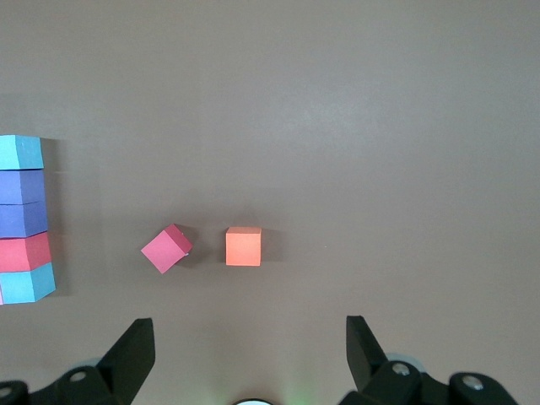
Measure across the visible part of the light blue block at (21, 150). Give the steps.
Real span: about 5.8 cm
Opposite edges: (21, 136), (21, 169)
Span in the image = 169 - 136 = 33 px
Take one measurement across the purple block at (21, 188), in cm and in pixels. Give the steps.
Real span: about 5.9 cm
Opposite edges: (21, 171), (22, 203)
Span in the image = sqrt((22 - 21)^2 + (203 - 171)^2) = 32 px
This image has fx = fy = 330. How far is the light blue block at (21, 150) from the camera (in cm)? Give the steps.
Depth = focal length * real span / span in the image = 330 * 5.8 / 33 = 58.0 cm
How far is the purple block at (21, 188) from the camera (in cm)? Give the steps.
Depth = focal length * real span / span in the image = 330 * 5.9 / 32 = 60.8 cm
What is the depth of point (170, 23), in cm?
58.8
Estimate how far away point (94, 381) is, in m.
0.100
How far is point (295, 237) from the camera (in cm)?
64.5
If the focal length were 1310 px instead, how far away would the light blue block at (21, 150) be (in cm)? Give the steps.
Depth = focal length * real span / span in the image = 1310 * 5.8 / 33 = 230.2 cm
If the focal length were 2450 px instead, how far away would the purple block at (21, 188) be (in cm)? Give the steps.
Depth = focal length * real span / span in the image = 2450 * 5.9 / 32 = 451.7 cm
